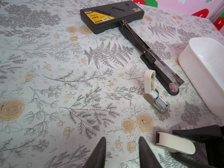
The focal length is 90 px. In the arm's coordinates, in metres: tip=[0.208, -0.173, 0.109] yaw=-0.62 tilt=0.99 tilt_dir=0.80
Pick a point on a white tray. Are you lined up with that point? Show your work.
White tray: pixel (210, 89)
Spot straight below the gripper: (109, 143)
Offset right in the picture ≈ 0.258 m
Offset up in the picture ≈ 0.117 m
Picture right, in the arm's axes = (cos(yaw), sin(yaw)) = (cos(-0.62), sin(-0.62)) = (0.814, -0.581)
Picture up, in the arm's axes = (-sin(yaw), cos(yaw)) = (0.581, 0.814)
Move = offset right · picture right + offset up · picture up = 0.258 · (0.814, -0.581) + 0.117 · (0.581, 0.814) = (0.278, -0.055) m
New position = tip + move = (0.208, -0.173) + (0.278, -0.055) = (0.486, -0.228) m
Distance to move = √(0.278² + (-0.055)²) = 0.283 m
Lined up (within 0.02 m)? 0.283 ≥ 0.02, so no
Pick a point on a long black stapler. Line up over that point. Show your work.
Long black stapler: pixel (152, 58)
Spot straight below the gripper: (109, 143)
Offset right in the picture ≈ 0.109 m
Offset up in the picture ≈ 0.203 m
Picture right, in the arm's axes = (cos(yaw), sin(yaw)) = (cos(-0.62), sin(-0.62)) = (0.814, -0.581)
Picture up, in the arm's axes = (-sin(yaw), cos(yaw)) = (0.581, 0.814)
Move = offset right · picture right + offset up · picture up = 0.109 · (0.814, -0.581) + 0.203 · (0.581, 0.814) = (0.207, 0.102) m
New position = tip + move = (0.208, -0.173) + (0.207, 0.102) = (0.415, -0.071) m
Distance to move = √(0.207² + 0.102²) = 0.231 m
Lined up to begin with (within 0.02 m)? 0.231 ≥ 0.02, so no
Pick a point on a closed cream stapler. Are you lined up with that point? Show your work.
Closed cream stapler: pixel (175, 143)
Spot straight below the gripper: (109, 143)
Offset right in the picture ≈ 0.119 m
Offset up in the picture ≈ 0.000 m
Picture right, in the arm's axes = (cos(yaw), sin(yaw)) = (cos(-0.62), sin(-0.62)) = (0.814, -0.581)
Picture up, in the arm's axes = (-sin(yaw), cos(yaw)) = (0.581, 0.814)
Move = offset right · picture right + offset up · picture up = 0.119 · (0.814, -0.581) + 0.000 · (0.581, 0.814) = (0.097, -0.069) m
New position = tip + move = (0.208, -0.173) + (0.097, -0.069) = (0.305, -0.242) m
Distance to move = √(0.097² + (-0.069)²) = 0.119 m
Lined up (within 0.02 m)? 0.119 ≥ 0.02, so no
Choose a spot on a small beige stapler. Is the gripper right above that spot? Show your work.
Small beige stapler: pixel (155, 92)
Spot straight below the gripper: (109, 143)
Offset right in the picture ≈ 0.104 m
Offset up in the picture ≈ 0.101 m
Picture right, in the arm's axes = (cos(yaw), sin(yaw)) = (cos(-0.62), sin(-0.62)) = (0.814, -0.581)
Picture up, in the arm's axes = (-sin(yaw), cos(yaw)) = (0.581, 0.814)
Move = offset right · picture right + offset up · picture up = 0.104 · (0.814, -0.581) + 0.101 · (0.581, 0.814) = (0.143, 0.022) m
New position = tip + move = (0.208, -0.173) + (0.143, 0.022) = (0.351, -0.151) m
Distance to move = √(0.143² + 0.022²) = 0.145 m
Lined up (within 0.02 m)? 0.145 ≥ 0.02, so no
